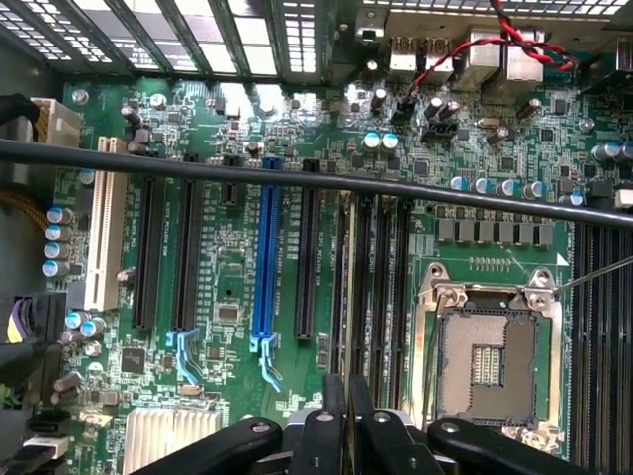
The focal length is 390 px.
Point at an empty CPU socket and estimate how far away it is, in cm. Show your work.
Position in the image: (490, 360)
Edges: (438, 366), (529, 369)
Span in pixels = sqrt((529 - 438)^2 + (369 - 366)^2) = 91 px
Physical span: about 4.7 cm
Depth = focal length * physical span / span in pixels = 390 * 4.7 / 91 = 20.1 cm
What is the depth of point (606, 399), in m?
0.198
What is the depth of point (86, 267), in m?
0.202
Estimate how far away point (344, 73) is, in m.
0.208
